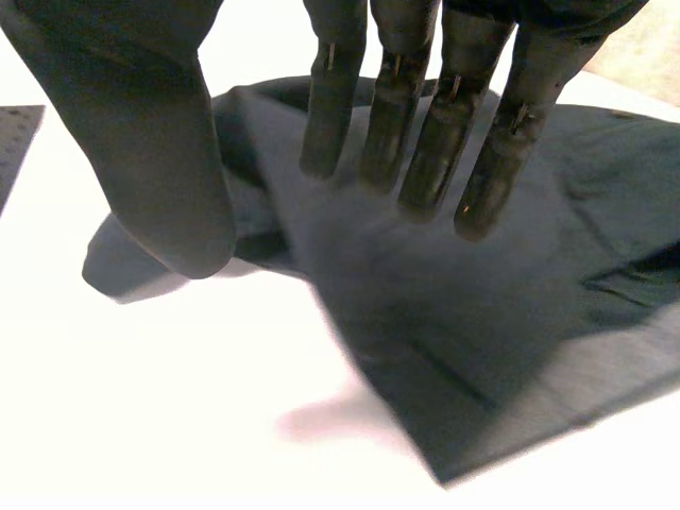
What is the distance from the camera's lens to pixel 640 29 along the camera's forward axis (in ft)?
2.35

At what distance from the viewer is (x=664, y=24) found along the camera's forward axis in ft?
2.24

